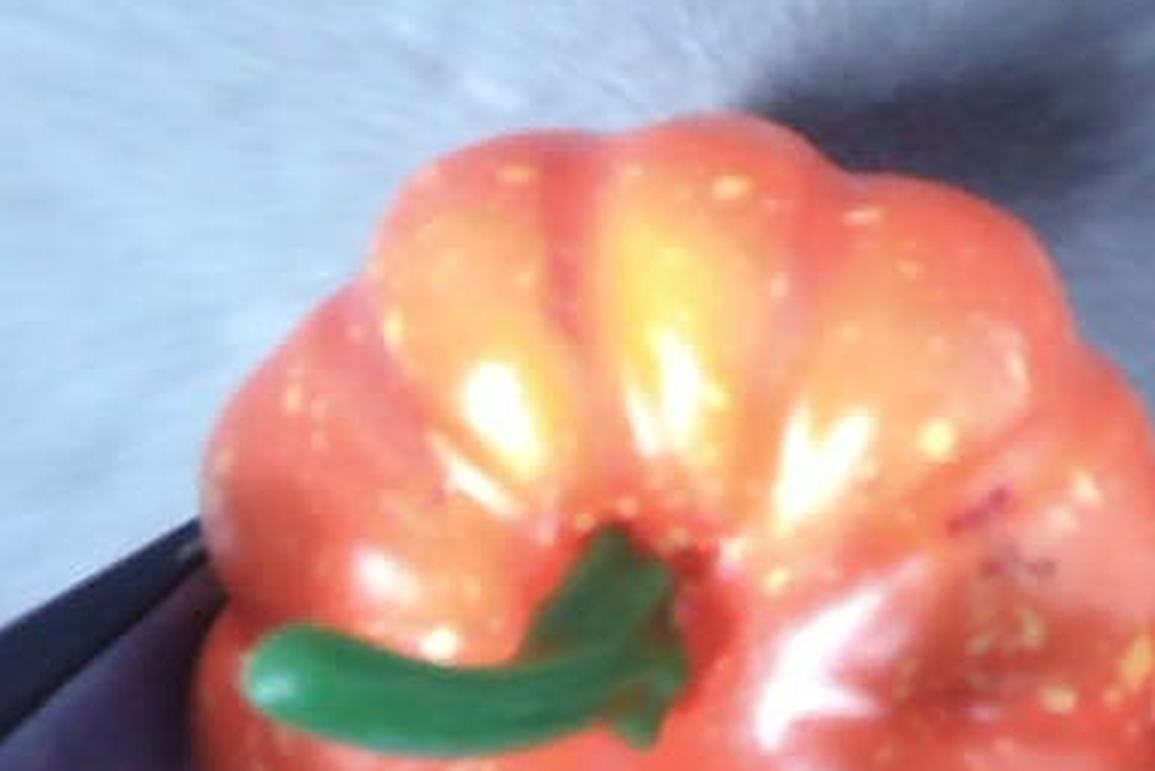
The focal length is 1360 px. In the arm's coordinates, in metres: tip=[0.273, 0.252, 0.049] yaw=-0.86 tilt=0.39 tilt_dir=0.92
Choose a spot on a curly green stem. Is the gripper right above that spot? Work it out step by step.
Curly green stem: pixel (479, 675)
Going straight down, the gripper lands at: (696, 531)
Gap right in the picture ≈ -0.008 m
Gap up in the picture ≈ 0.002 m
Picture right, in the arm's axes = (cos(yaw), sin(yaw)) = (cos(-0.86), sin(-0.86)) = (0.652, -0.758)
Picture up, in the arm's axes = (-sin(yaw), cos(yaw)) = (0.758, 0.652)
Move = gap right × picture right + gap up × picture up = -0.008 × (0.652, -0.758) + 0.002 × (0.758, 0.652) = (-0.004, 0.007) m
Target = tip + move = (0.273, 0.252) + (-0.004, 0.007) = (0.269, 0.259) m
Length of the move = √((-0.004)² + 0.007²) = 0.008 m
Lined up (within 0.02 m)? 0.008 < 0.02, so yes
